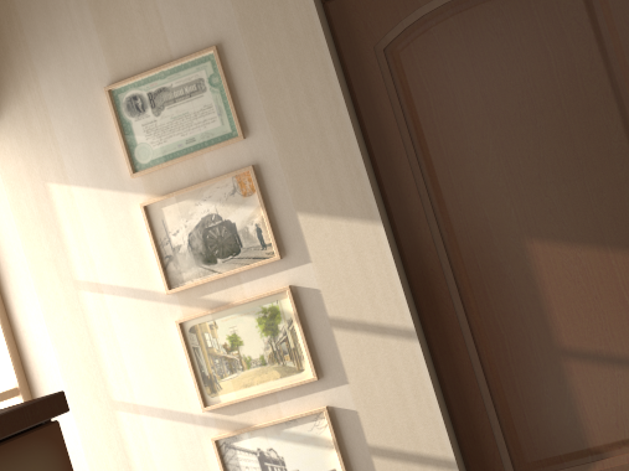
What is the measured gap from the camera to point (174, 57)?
229cm

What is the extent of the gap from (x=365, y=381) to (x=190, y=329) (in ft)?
1.28

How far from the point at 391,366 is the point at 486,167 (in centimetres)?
44

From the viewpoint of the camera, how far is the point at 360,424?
2210 millimetres

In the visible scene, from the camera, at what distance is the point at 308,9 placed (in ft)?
7.17

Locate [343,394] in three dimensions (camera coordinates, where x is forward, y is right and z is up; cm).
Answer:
(222, 6, -32)

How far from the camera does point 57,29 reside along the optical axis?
7.79ft

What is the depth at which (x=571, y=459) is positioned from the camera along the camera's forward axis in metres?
2.12

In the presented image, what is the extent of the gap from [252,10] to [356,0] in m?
0.21

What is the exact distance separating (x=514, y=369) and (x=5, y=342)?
3.60 feet

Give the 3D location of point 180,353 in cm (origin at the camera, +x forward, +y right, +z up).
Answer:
(233, -28, -25)

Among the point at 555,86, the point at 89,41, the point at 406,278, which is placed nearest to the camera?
the point at 555,86

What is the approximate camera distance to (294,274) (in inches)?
87.9

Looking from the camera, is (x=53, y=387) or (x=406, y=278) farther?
(x=53, y=387)

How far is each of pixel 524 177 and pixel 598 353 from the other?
1.21ft

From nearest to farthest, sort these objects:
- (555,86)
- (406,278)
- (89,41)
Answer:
(555,86) < (406,278) < (89,41)

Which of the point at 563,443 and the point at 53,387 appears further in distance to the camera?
the point at 53,387

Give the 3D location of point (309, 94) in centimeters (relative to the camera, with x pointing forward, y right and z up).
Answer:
(220, -1, 28)

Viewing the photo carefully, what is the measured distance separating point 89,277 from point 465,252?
2.66 feet

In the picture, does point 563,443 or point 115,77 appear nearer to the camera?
point 563,443

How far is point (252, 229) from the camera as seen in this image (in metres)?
2.25

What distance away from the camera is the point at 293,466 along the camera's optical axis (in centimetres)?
226

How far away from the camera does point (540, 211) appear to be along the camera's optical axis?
210 cm
